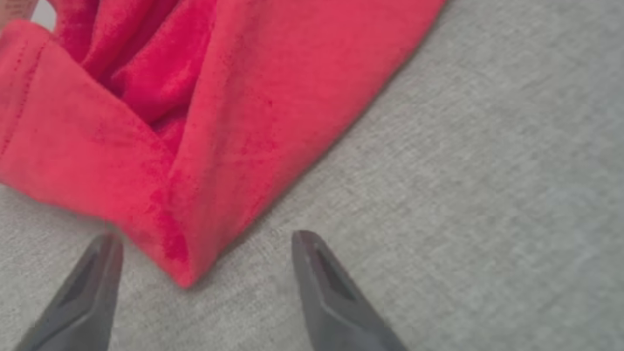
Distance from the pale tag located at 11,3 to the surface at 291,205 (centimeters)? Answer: 11.6
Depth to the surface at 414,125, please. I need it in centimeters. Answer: 13.7
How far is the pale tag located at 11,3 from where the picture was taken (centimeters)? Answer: 12.8
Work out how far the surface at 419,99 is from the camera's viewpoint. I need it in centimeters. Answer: 14.3
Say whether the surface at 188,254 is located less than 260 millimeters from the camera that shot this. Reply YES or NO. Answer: YES.
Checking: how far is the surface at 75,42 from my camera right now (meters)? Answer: 0.126
